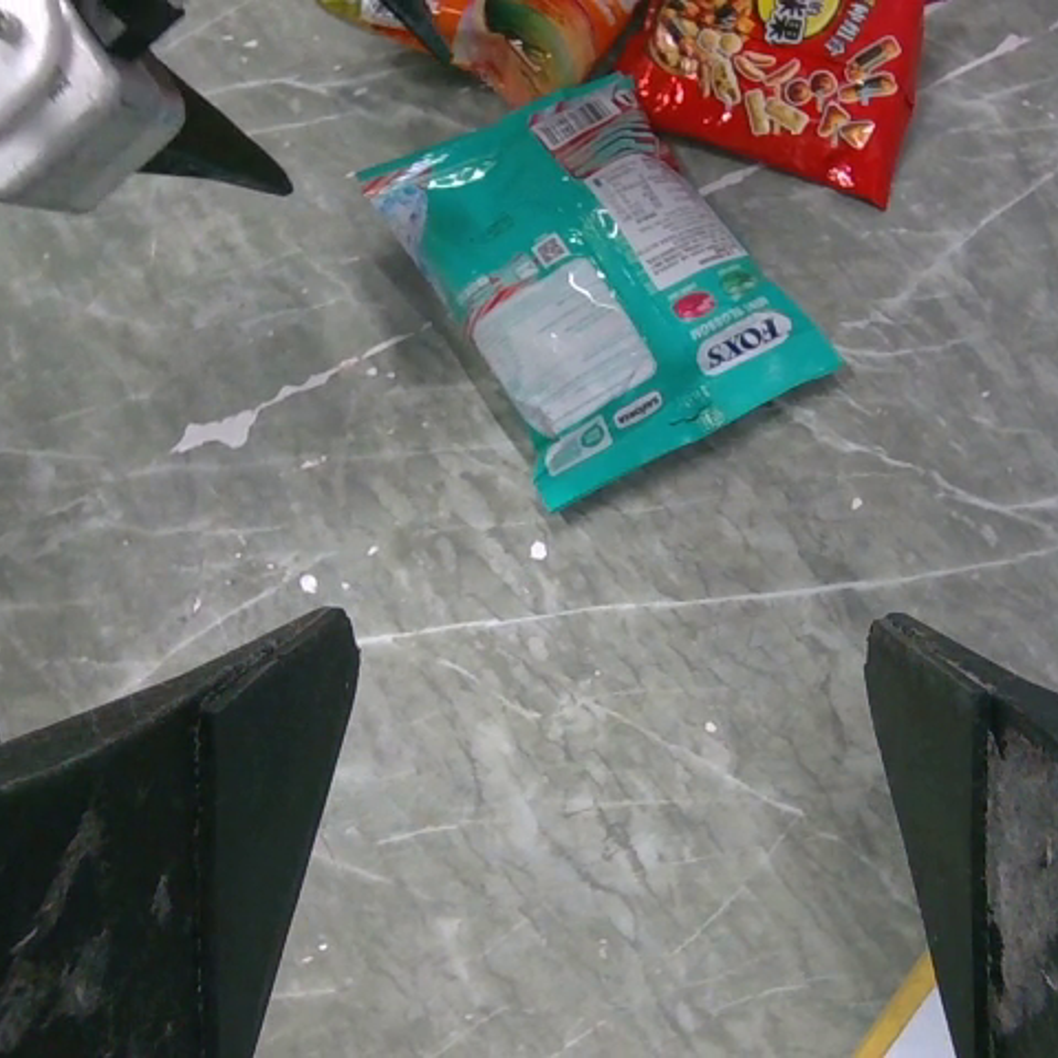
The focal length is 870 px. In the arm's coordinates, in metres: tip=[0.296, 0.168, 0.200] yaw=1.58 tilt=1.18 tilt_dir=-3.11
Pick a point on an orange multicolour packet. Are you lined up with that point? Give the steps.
Orange multicolour packet: pixel (799, 87)
Going straight down, the gripper lands at: (653, 713)
Offset right in the picture ≈ 0.065 m
Offset up in the picture ≈ 0.272 m
Picture right, in the arm's axes = (cos(yaw), sin(yaw)) = (cos(1.58), sin(1.58)) = (-0.009, 1.000)
Picture up, in the arm's axes = (-sin(yaw), cos(yaw)) = (-1.000, -0.009)
Move = offset right × picture right + offset up × picture up = 0.065 × (-0.009, 1.000) + 0.272 × (-1.000, -0.009) = (-0.273, 0.063) m
Goal = tip + move = (0.296, 0.168) + (-0.273, 0.063) = (0.023, 0.231) m
Length of the move = √((-0.273)² + 0.063²) = 0.280 m
Lined up (within 0.02 m)? 0.280 ≥ 0.02, so no
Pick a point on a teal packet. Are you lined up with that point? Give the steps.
Teal packet: pixel (629, 325)
Going straight down, the gripper lands at: (653, 713)
Offset right in the picture ≈ -0.010 m
Offset up in the picture ≈ 0.150 m
Picture right, in the arm's axes = (cos(yaw), sin(yaw)) = (cos(1.58), sin(1.58)) = (-0.009, 1.000)
Picture up, in the arm's axes = (-sin(yaw), cos(yaw)) = (-1.000, -0.009)
Move = offset right × picture right + offset up × picture up = -0.010 × (-0.009, 1.000) + 0.150 × (-1.000, -0.009) = (-0.150, -0.011) m
Goal = tip + move = (0.296, 0.168) + (-0.150, -0.011) = (0.146, 0.157) m
Length of the move = √((-0.150)² + (-0.011)²) = 0.150 m
Lined up (within 0.02 m)? 0.150 ≥ 0.02, so no
